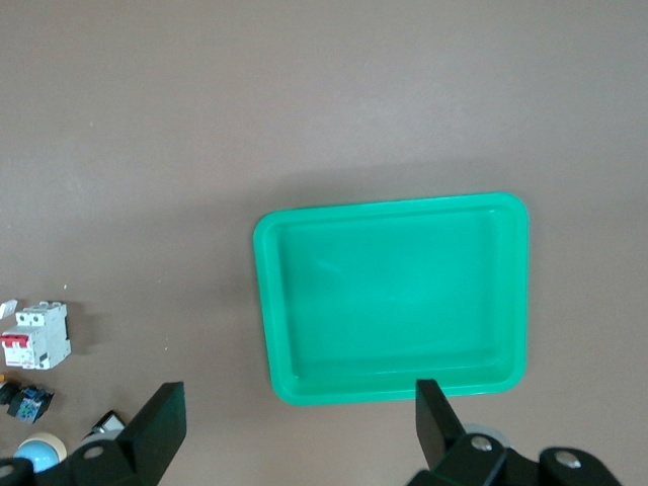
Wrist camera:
In this wrist-cam shot, is the green tray located at (x=396, y=293) on the left or the right side of the fingers? Use a full sentence.
Relative to my fingers, the green tray located at (x=396, y=293) is on my right.
Project the fingertip-to-green tray located at (x=396, y=293) vector onto the approach axis: how long is it? Use a full sentence.
Counting only the direction the gripper points, the green tray located at (x=396, y=293) is ahead of the jaw tips by 34.8 cm.
